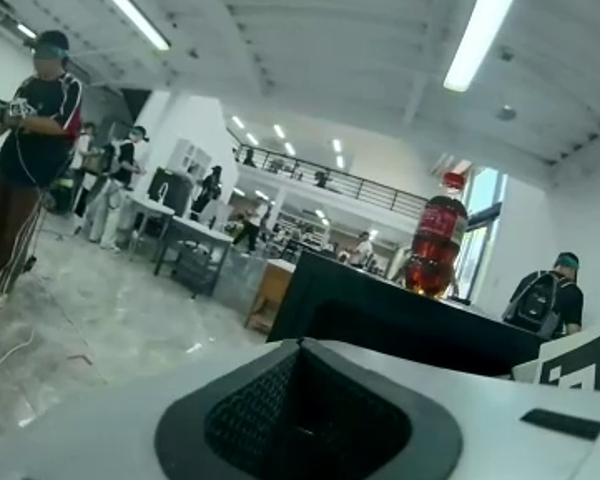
The red cola bottle near <436, 238> is it farther from camera than the surface at <107, 137>? Format: JSON
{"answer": false}
Please report the distance between the lens and the surface at <138, 215>. Report lengths in m. No need to be exact. Format: JSON
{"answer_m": 3.0}
Now find how far the surface at <411, 201> is from the red cola bottle near <436, 238>. Report lengths in m. No need to be exact. Format: JSON
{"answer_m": 4.9}
If you measured straight from the surface at <125, 186> to the surface at <138, 215> with a ruler, what would you get (m)? No need to be exact. Format: JSON
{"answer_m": 0.4}
Now determine: the surface at <411, 201> or the surface at <125, 186>, which is farther from the camera? Format: JSON
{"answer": "surface at <411, 201>"}
What's the camera depth reading for the surface at <165, 271> (m)? No need to be exact. Format: JSON
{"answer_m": 3.0}
So is the surface at <514, 205> further from the camera than 6 meters, would you say? Format: JSON
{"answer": false}
